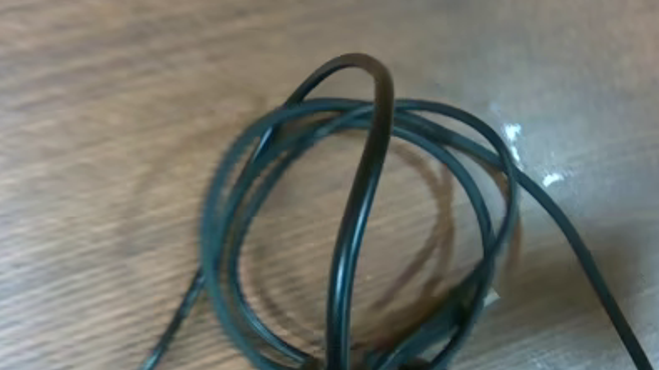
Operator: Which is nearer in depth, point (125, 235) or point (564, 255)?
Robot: point (125, 235)
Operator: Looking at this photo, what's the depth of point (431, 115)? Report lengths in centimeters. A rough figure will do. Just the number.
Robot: 19
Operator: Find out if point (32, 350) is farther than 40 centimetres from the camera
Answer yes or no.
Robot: No.
